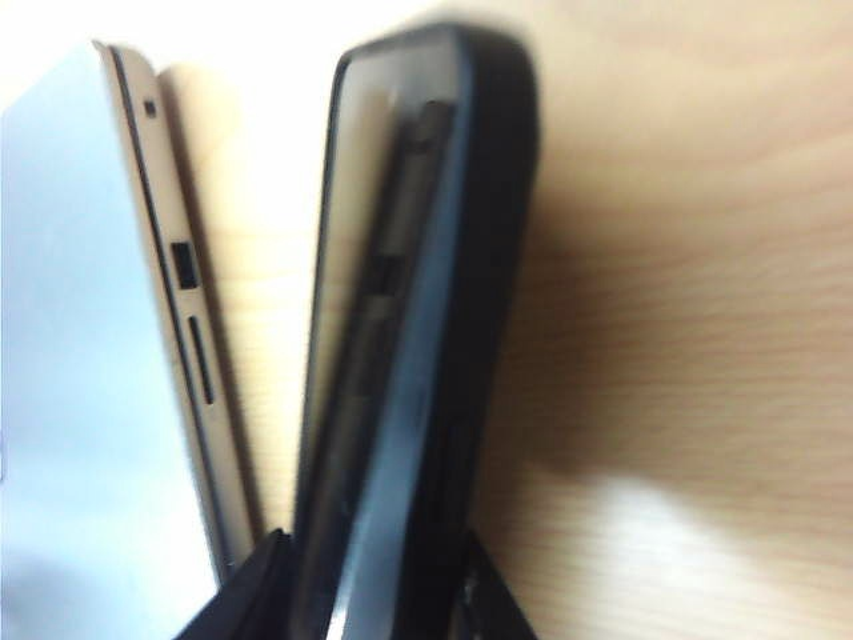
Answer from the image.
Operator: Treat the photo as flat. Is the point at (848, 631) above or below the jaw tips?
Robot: below
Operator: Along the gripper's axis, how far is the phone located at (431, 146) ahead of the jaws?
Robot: 14 mm
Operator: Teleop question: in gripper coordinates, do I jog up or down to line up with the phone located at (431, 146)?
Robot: up
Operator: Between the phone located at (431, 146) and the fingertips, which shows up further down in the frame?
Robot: the fingertips
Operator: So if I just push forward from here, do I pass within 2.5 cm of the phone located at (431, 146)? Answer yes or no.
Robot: no
